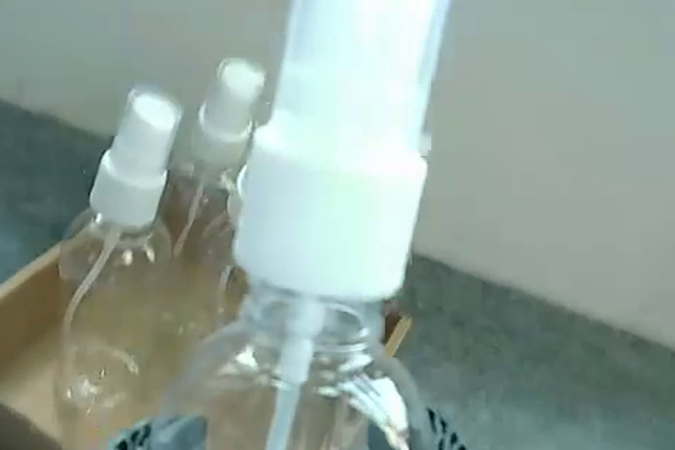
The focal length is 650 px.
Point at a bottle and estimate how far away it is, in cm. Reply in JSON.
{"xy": [114, 253], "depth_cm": 23.8}
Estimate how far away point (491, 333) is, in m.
0.406
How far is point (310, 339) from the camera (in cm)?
9.3
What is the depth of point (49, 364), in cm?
30.0
